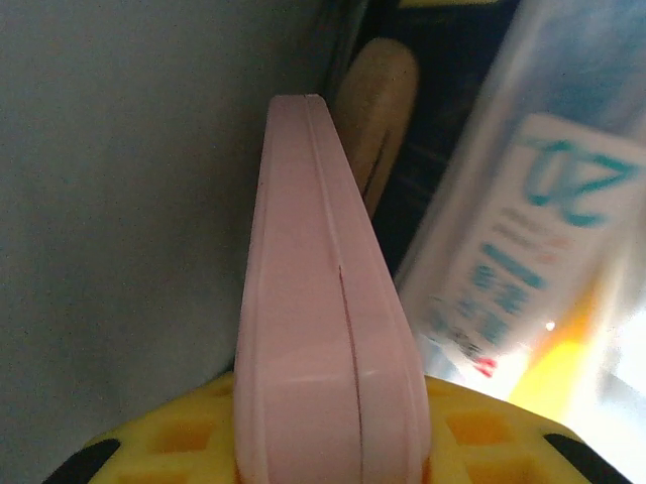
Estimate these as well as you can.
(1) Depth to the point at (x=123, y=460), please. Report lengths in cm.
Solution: 5.8 centimetres or so.
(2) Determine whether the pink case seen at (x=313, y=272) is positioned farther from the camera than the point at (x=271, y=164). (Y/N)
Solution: N.
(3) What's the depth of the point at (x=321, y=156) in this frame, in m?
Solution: 0.121 metres from the camera.
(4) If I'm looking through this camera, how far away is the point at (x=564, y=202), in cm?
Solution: Close to 13.9 centimetres.
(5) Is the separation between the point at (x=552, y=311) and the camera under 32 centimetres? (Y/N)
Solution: Y.
